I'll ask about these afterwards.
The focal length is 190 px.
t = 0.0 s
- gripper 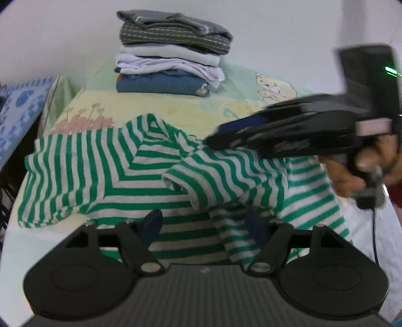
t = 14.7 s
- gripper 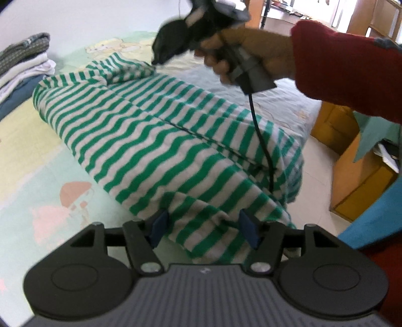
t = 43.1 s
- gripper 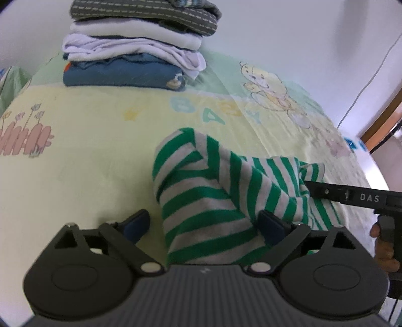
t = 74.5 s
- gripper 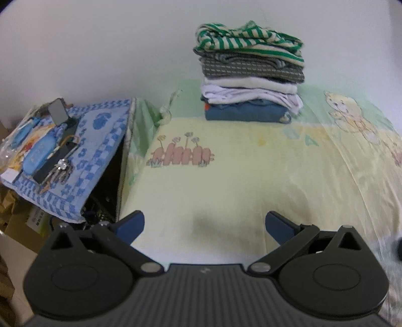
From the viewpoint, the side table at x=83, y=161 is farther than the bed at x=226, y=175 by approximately 7.5 centimetres.
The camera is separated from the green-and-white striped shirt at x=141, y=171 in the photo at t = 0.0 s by 22.7 centimetres.
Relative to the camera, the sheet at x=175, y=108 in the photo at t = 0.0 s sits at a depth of 34.9 centimetres.
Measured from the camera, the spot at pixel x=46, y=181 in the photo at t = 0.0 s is 18.4 centimetres away.
